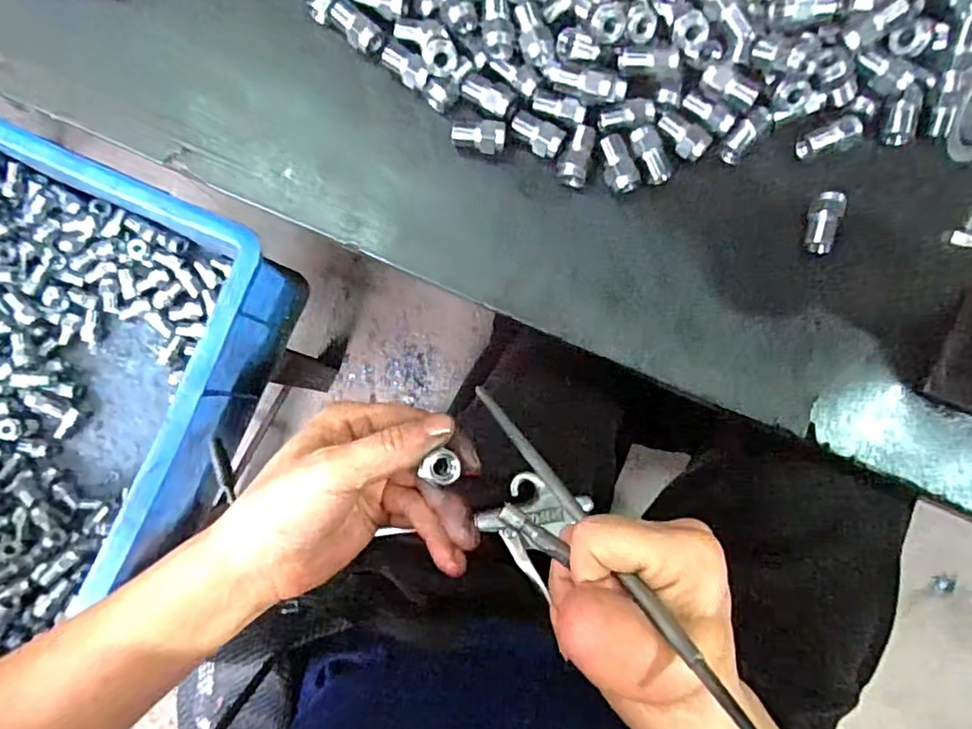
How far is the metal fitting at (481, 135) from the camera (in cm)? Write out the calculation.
Endpoints: (450, 133), (505, 140)
Real size ~ 3.0 cm
Size in pixels = sqrt((505 - 450)**2 + (140 - 133)**2) = 55 px
Focal length ~ 600 px
Depth = focal length * real size / size in pixels = 600 * 3.0 / 55 = 32.7 cm
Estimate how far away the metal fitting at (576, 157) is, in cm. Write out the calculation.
Endpoints: (584, 124), (568, 186)
Real size ~ 3.4 cm
Size in pixels = sqrt((584 - 568)**2 + (186 - 124)**2) = 64 px
Depth = focal length * real size / size in pixels = 600 * 3.4 / 64 = 31.9 cm
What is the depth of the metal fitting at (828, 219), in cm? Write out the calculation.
Endpoints: (835, 190), (811, 254)
Real size ~ 3.5 cm
Size in pixels = sqrt((835 - 811)**2 + (254 - 190)**2) = 68 px
Depth = focal length * real size / size in pixels = 600 * 3.5 / 68 = 30.9 cm
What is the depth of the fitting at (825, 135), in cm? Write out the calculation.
Endpoints: (796, 156), (862, 123)
Real size ~ 3.9 cm
Size in pixels = sqrt((862 - 796)**2 + (156 - 123)**2) = 74 px
Depth = focal length * real size / size in pixels = 600 * 3.9 / 74 = 31.6 cm
